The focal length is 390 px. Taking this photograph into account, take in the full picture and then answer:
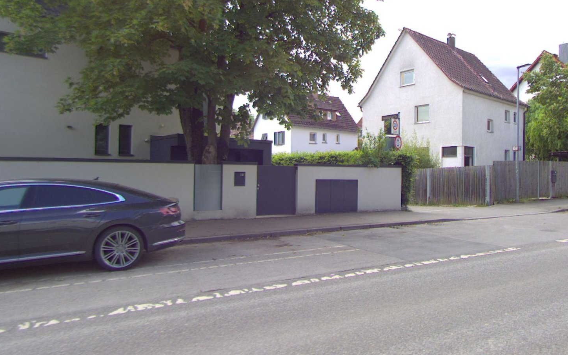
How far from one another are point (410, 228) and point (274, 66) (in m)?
5.18

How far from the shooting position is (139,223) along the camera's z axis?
6497 millimetres

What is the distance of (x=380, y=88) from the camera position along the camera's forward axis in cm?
2751

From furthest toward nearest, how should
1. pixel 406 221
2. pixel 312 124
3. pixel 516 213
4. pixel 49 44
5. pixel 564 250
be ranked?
pixel 312 124, pixel 516 213, pixel 406 221, pixel 49 44, pixel 564 250

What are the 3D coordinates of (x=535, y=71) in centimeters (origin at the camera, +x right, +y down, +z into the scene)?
(1247, -501, 1784)

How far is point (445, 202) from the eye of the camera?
18.6 meters

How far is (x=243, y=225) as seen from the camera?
32.8ft

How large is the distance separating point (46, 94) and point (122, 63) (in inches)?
301

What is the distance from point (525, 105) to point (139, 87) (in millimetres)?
30923

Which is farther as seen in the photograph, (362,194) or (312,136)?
(312,136)

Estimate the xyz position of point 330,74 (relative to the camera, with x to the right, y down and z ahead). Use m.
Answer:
(1.51, -3.18, 12.18)

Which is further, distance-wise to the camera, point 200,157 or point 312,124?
point 312,124

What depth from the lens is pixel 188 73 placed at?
8786mm

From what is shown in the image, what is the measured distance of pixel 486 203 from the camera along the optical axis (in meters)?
16.4

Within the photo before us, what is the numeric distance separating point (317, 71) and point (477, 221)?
21.0ft

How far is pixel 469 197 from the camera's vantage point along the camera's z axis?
17.8m

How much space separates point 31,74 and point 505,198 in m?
19.3

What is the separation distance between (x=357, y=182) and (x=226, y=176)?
4.73 meters

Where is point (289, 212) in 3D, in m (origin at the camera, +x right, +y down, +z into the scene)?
(0.19, 1.07, 12.35)

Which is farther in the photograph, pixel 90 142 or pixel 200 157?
pixel 90 142

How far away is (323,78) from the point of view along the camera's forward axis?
1256 centimetres

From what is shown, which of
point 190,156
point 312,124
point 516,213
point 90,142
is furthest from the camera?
point 312,124

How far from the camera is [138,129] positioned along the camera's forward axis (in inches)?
613
